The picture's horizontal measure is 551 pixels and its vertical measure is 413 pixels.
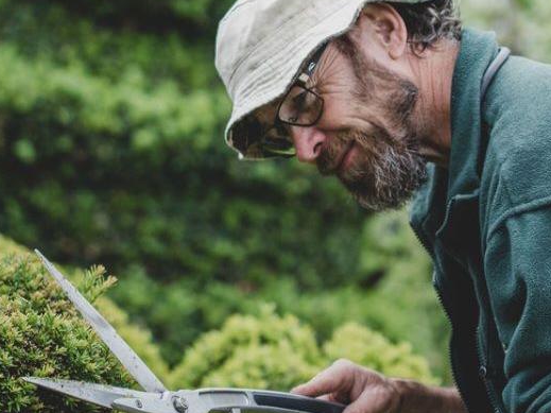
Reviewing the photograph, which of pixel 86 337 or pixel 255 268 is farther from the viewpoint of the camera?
pixel 255 268

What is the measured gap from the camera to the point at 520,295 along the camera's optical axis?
7.08ft

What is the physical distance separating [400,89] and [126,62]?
14.4 ft

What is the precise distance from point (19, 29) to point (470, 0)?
5171 mm

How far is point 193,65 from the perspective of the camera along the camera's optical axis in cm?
680

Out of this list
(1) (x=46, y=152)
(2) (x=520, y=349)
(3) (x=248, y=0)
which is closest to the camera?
(2) (x=520, y=349)

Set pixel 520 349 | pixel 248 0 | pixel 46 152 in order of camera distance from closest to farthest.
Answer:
pixel 520 349
pixel 248 0
pixel 46 152

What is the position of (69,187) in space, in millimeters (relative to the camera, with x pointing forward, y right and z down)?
(6432, -1548, -144)

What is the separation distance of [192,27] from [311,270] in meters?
2.17

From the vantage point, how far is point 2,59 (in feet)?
20.9

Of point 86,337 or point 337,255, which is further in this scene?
point 337,255

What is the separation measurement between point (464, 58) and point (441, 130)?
0.79ft

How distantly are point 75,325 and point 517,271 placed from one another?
47.9 inches

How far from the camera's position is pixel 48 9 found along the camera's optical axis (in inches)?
268

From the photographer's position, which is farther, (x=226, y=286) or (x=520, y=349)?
(x=226, y=286)

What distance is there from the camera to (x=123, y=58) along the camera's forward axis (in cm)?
669

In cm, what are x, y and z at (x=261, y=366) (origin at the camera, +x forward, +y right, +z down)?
(386, -6, 72)

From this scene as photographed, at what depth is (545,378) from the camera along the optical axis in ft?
7.04

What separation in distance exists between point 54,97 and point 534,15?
5628mm

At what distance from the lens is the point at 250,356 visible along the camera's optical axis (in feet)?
12.6

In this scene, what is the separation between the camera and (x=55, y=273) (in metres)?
2.33

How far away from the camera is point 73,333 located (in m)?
2.38

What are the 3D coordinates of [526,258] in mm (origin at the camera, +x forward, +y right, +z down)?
(2086, 602, 125)
